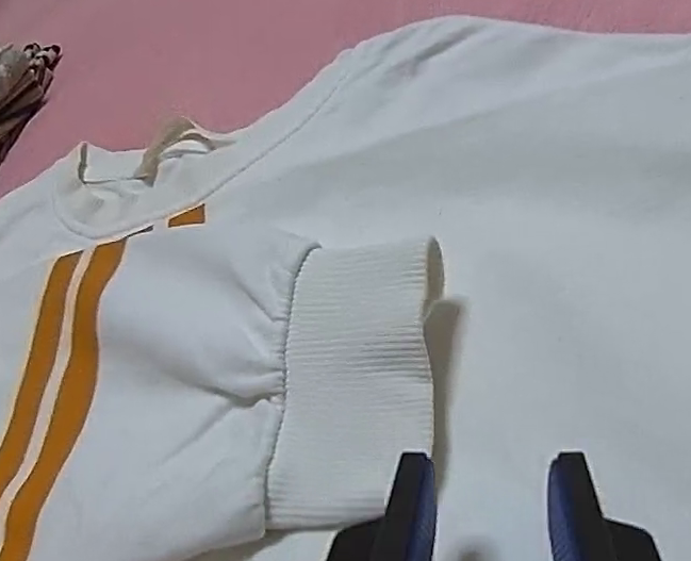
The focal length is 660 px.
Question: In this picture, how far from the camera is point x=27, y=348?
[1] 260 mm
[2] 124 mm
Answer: 1

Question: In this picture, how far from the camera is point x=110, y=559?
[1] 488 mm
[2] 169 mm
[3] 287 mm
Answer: 2

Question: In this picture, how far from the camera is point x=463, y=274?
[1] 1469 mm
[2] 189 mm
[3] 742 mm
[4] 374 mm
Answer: 2

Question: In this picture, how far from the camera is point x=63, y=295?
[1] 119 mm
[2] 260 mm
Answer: 2

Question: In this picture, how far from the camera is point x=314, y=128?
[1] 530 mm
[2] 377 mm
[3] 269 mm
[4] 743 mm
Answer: 3

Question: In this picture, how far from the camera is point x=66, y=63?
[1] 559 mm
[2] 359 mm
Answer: 1

